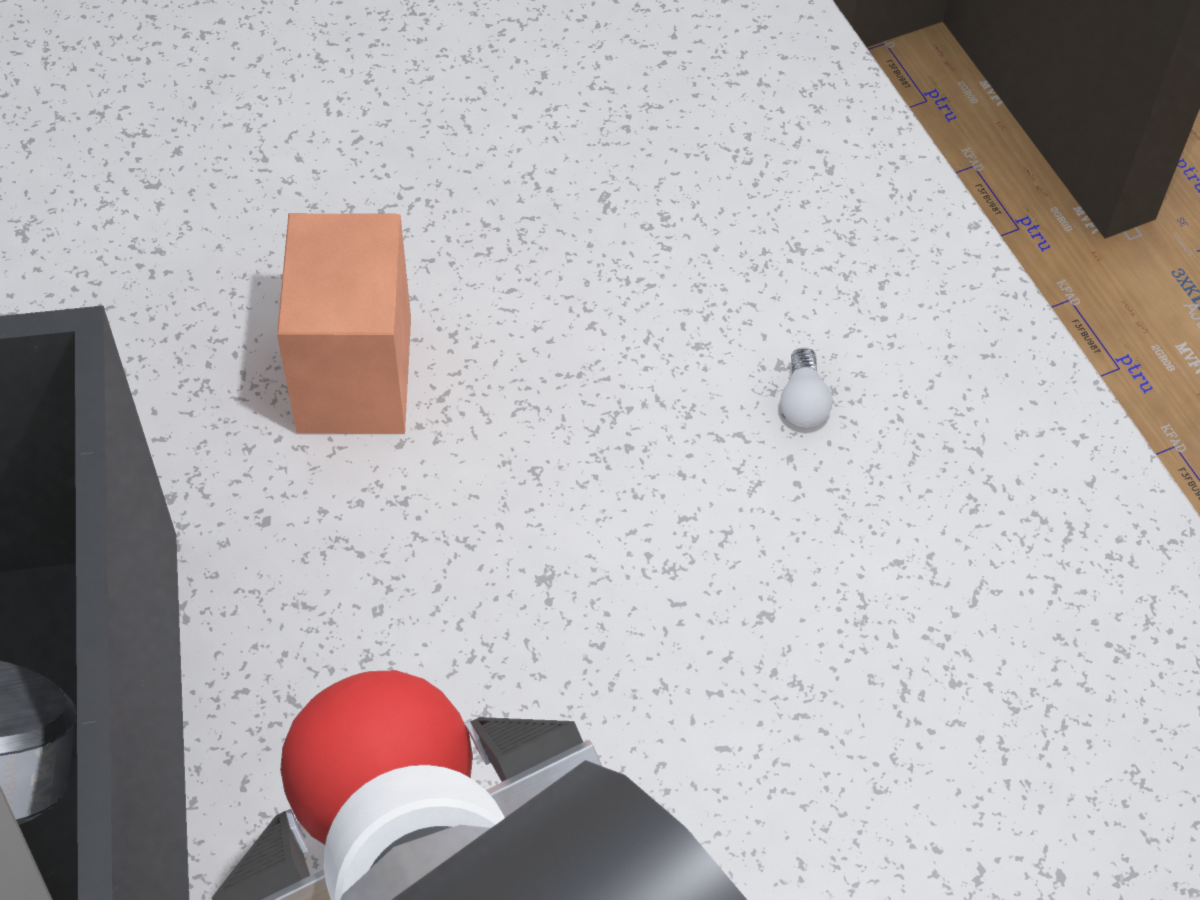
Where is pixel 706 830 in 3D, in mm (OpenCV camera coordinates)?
(43, 155, 822)

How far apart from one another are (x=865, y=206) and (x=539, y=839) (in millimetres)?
587

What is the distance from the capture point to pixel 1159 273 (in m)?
1.859

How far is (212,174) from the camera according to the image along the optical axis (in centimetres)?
100.2

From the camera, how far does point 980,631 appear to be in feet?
2.866

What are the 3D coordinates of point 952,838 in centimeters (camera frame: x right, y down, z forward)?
(14.3, 15.8, 82.3)

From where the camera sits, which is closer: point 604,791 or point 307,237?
point 604,791

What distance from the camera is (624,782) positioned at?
478mm

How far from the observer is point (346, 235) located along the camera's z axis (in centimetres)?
88.3

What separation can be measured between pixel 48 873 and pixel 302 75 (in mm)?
435

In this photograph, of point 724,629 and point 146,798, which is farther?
point 724,629

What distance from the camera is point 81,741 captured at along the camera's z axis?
0.655 meters

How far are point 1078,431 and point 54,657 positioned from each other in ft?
1.532

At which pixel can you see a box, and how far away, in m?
(345,323), 0.858 m

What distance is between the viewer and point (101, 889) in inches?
24.74

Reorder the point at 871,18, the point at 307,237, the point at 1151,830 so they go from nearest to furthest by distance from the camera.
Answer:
the point at 1151,830, the point at 307,237, the point at 871,18

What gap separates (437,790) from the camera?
1.996 feet

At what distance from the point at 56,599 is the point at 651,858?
481mm
